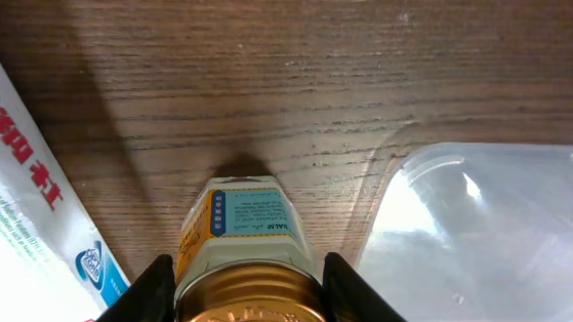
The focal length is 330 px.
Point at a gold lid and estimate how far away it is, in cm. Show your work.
Location: (253, 300)
Edges: (179, 300), (318, 300)
Apparent size = 318 − 179 = 139 px
Actual size ≈ 3.2 cm
Distance from the camera = focal length × actual size / apparent size = 330 × 3.2 / 139 = 7.6 cm
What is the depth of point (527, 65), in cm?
11.2
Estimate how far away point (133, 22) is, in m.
0.092
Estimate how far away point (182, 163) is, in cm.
11.6
